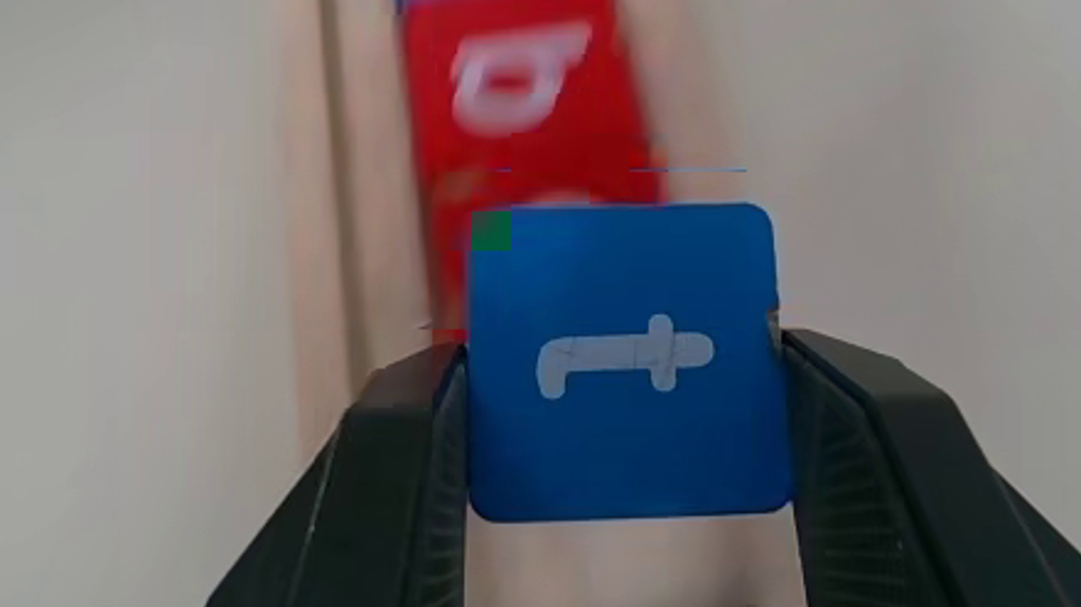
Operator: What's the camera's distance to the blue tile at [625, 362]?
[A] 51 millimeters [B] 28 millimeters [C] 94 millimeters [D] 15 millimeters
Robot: C
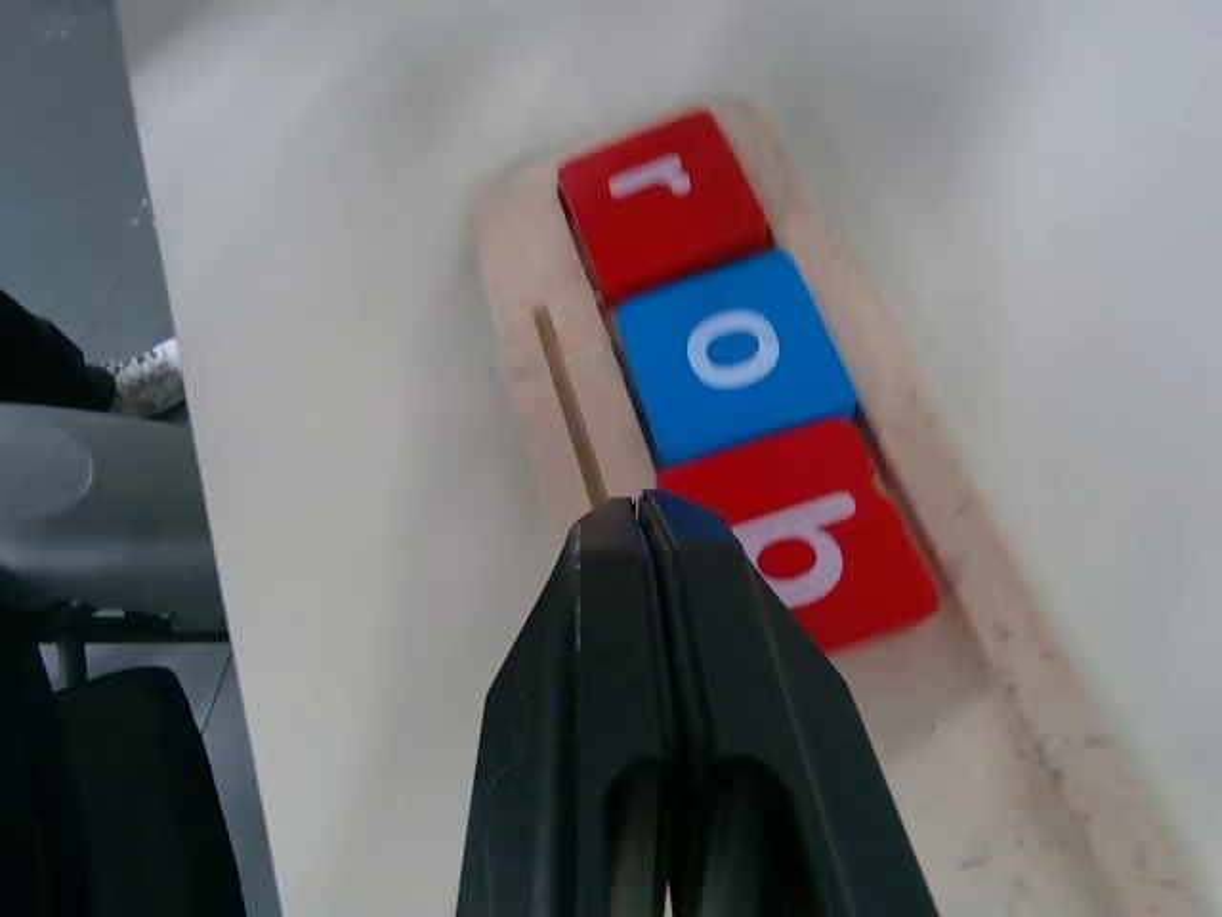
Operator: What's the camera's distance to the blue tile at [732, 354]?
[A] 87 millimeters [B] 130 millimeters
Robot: B
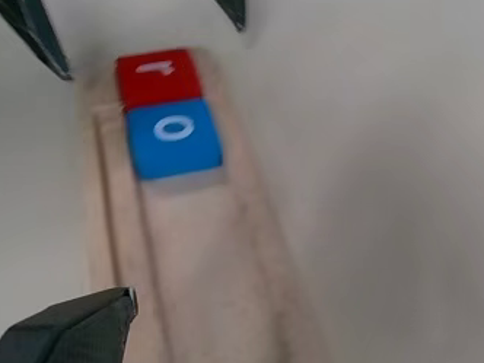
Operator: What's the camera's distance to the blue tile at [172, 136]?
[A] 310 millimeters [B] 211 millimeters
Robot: B
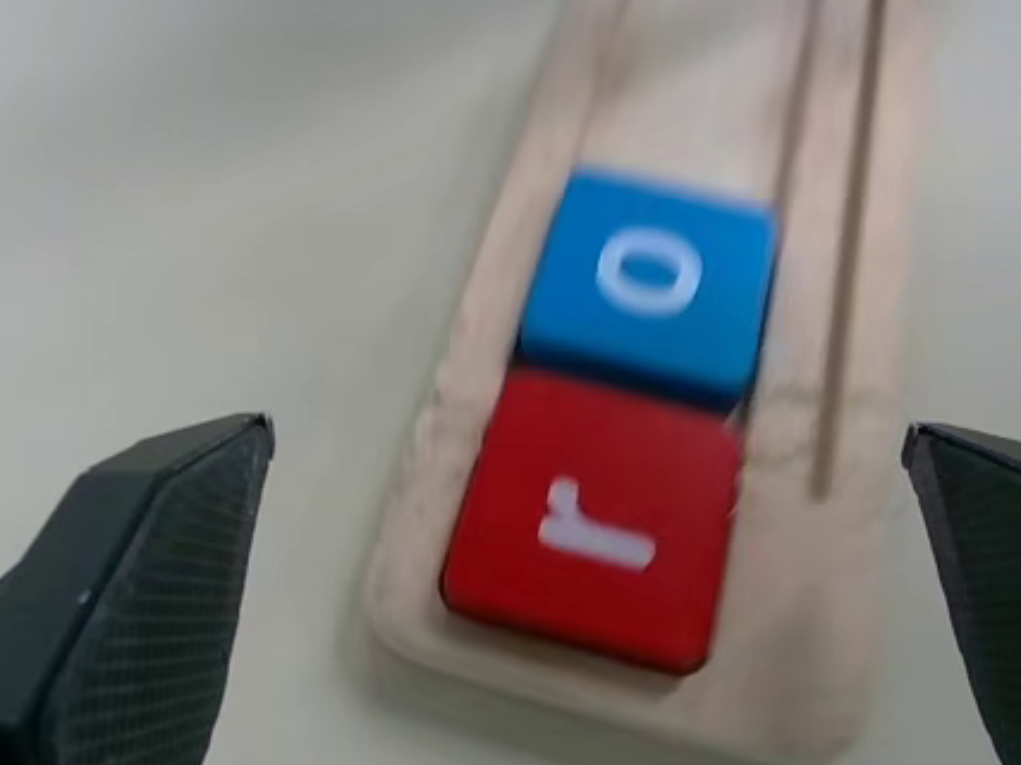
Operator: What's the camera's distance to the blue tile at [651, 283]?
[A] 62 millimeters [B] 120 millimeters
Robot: B
